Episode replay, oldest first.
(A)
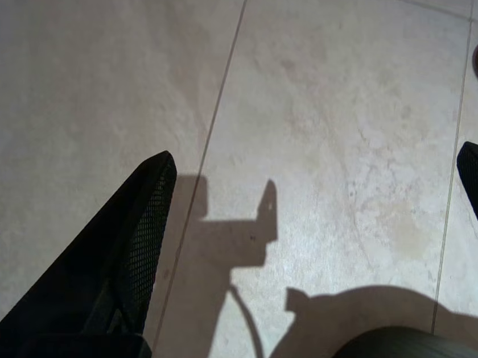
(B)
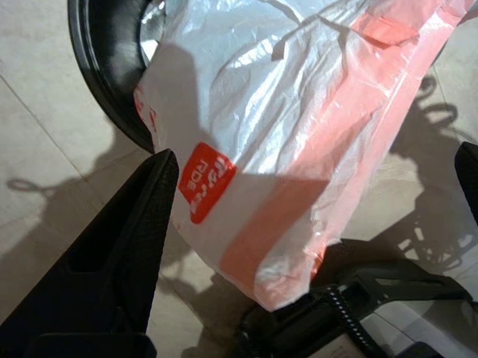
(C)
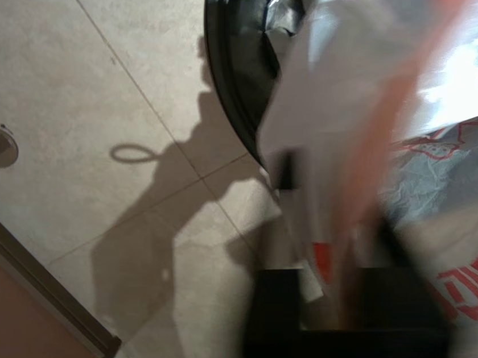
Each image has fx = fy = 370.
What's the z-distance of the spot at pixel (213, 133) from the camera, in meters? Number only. 0.522
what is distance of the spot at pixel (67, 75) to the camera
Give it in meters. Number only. 0.511
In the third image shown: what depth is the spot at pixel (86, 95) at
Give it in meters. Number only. 0.519
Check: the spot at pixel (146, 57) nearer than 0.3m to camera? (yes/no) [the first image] no
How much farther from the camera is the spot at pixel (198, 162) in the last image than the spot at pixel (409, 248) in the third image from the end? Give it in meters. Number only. 0.117
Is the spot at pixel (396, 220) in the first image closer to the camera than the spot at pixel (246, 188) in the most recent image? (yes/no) yes
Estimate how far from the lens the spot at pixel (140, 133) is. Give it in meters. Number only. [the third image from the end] 0.443
